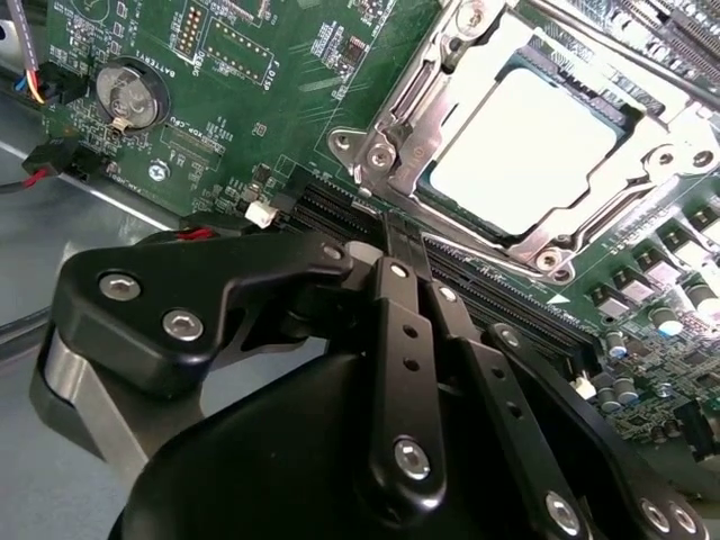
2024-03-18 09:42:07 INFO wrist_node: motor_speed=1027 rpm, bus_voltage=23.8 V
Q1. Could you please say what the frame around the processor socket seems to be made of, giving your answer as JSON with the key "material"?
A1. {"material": "metal"}

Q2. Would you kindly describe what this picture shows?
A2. A black robotic gripper with several jointed fingers is reaching towards the memory slots beside the processor socket on a green circuit board.

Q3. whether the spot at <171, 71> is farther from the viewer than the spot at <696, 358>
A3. nope

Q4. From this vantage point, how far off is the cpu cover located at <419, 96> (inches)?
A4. around 5 in

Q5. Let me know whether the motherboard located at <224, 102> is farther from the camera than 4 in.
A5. yep

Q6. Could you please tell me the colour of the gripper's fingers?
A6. Mostly black

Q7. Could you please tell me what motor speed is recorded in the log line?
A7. The recorded motor speed is 1027 rpm.

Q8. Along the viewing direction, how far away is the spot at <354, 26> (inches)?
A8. around 5 in

